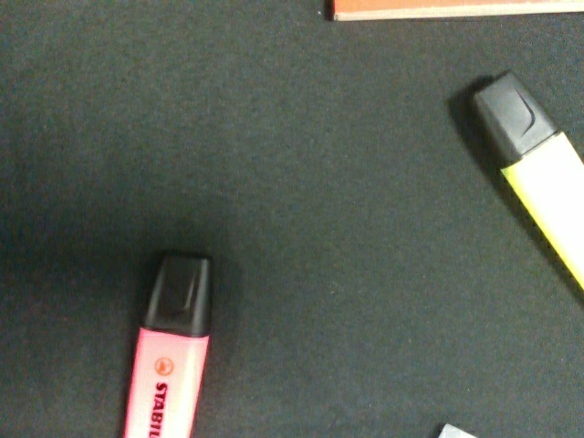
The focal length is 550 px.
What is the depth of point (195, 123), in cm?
22.8
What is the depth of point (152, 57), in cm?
22.8
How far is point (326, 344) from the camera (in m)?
0.228
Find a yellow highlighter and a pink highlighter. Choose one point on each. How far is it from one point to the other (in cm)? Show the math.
Yellow highlighter: pixel (538, 174), depth ≈ 21.4 cm
Pink highlighter: pixel (174, 365), depth ≈ 21.3 cm
Gap in the image plane ≈ 15.7 cm
Depth gap = 21.4 − 21.3 = 0.1 cm
Distance = √(gap in the image plane² + depth gap²) = √(15.7² + 0.1²) = 15.7 cm
